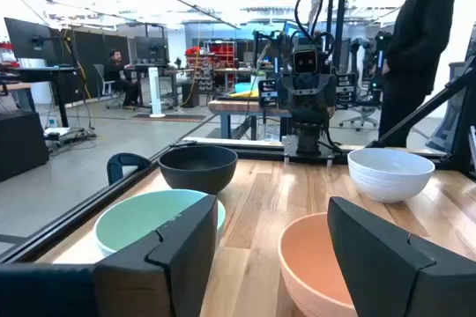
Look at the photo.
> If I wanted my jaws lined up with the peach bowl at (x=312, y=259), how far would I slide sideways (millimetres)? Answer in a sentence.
The sideways correction needed to align the end effector with the peach bowl at (x=312, y=259) is 59 millimeters to the right.
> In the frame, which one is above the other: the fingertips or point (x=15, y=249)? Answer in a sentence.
In the frame, the fingertips are above point (x=15, y=249).
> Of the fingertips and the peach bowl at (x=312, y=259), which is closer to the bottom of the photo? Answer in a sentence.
The peach bowl at (x=312, y=259) is nearer the bottom of the photo than the fingertips.
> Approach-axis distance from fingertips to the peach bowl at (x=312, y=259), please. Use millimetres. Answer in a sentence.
Along the gripper's pointing direction, the peach bowl at (x=312, y=259) lies ahead of the fingertips by 177 millimeters.
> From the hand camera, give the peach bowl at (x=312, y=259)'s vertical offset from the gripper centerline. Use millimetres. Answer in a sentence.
Seen from the wrist camera, the peach bowl at (x=312, y=259) sits off the gripper axis vertically, at 166 millimeters down.
